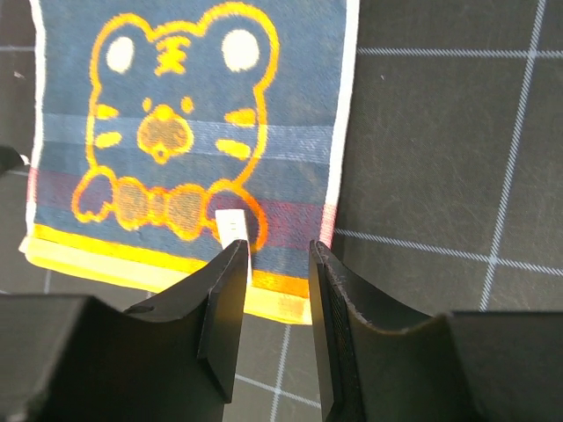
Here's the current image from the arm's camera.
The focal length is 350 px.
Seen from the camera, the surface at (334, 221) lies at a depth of 208 mm.
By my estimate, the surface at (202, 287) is 92 mm from the camera.
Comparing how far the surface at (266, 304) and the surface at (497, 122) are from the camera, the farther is the surface at (266, 304).
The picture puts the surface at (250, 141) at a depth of 216 mm.
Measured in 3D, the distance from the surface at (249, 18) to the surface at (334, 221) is 141 mm.
